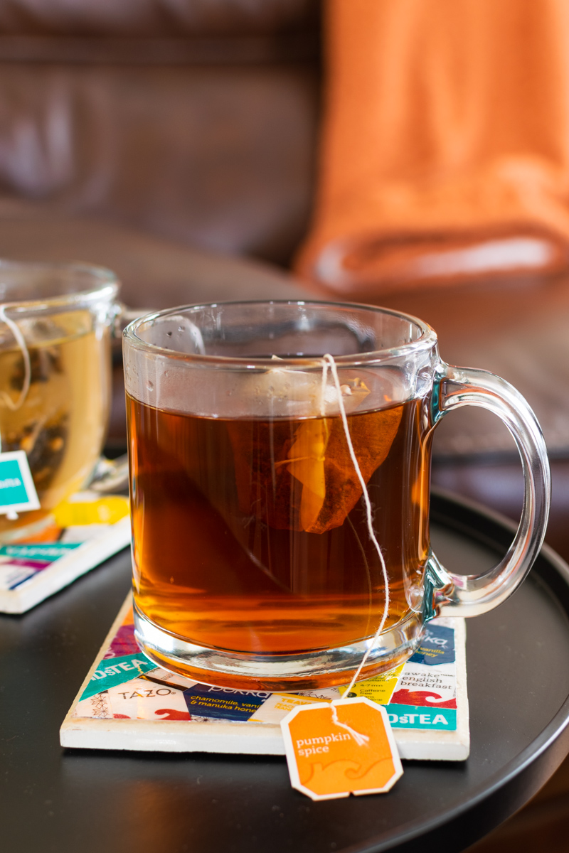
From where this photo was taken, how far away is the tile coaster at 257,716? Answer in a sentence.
The distance between the lens and the tile coaster at 257,716 is 354 mm.
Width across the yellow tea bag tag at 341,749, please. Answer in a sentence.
The true width of the yellow tea bag tag at 341,749 is 30 mm.
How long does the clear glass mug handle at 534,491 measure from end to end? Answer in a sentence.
The actual length of the clear glass mug handle at 534,491 is close to 65 mm.
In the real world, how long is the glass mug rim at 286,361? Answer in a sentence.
The actual length of the glass mug rim at 286,361 is close to 82 mm.
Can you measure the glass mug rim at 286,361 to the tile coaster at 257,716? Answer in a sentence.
Measured in 3D, the distance from the glass mug rim at 286,361 to the tile coaster at 257,716 is 96 mm.
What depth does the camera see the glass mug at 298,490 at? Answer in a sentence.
Looking through the camera, the glass mug at 298,490 is about 349 mm away.
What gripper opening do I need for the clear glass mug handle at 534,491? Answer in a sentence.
In reality, the clear glass mug handle at 534,491 is 37 mm wide.
